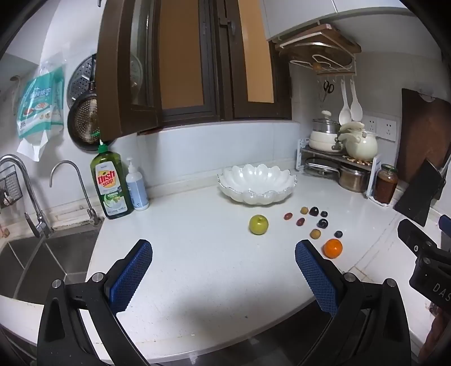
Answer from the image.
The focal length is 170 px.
1. What's the grasp width for the green apple? In inches, please.
1.9 inches
2. Which is farther out, the orange mandarin or the green apple?
The green apple
3. Of the two, the pump bottle and the white scalloped bowl, which one is farther back?
The white scalloped bowl
